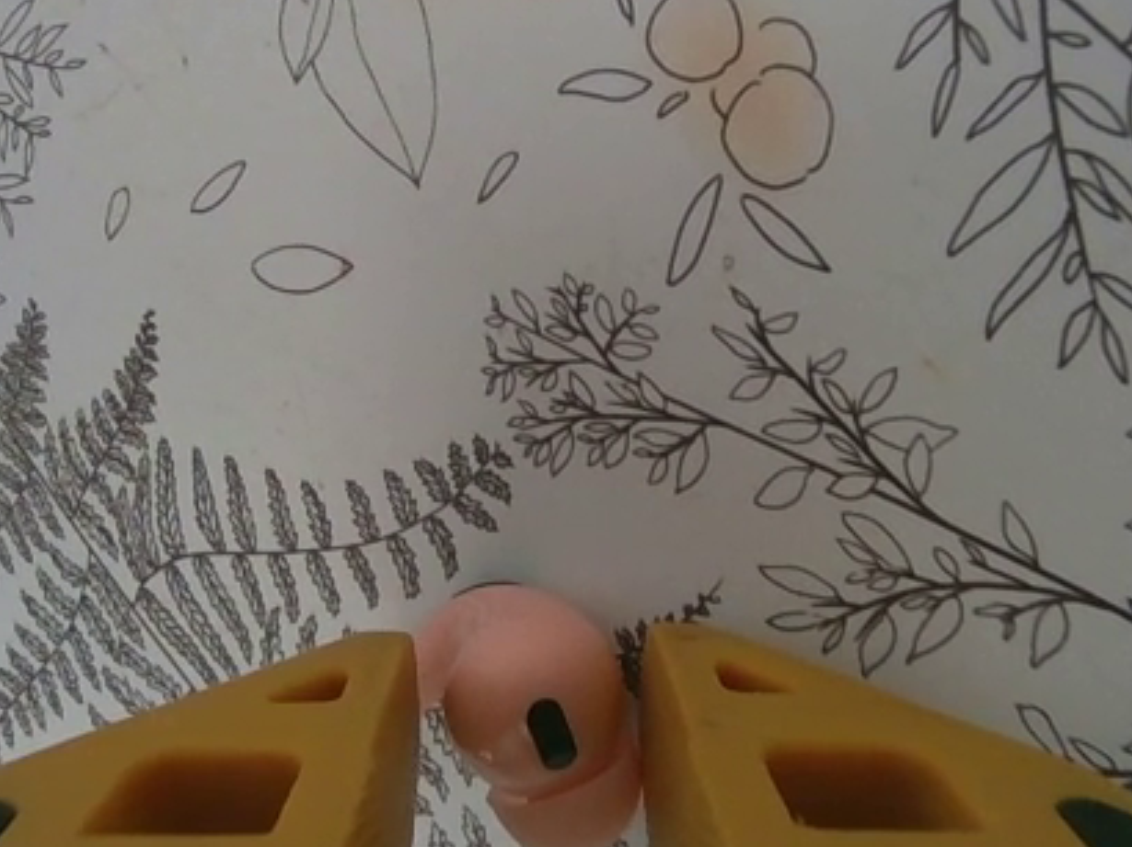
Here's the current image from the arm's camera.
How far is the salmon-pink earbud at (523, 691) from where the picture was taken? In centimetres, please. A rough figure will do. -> 9
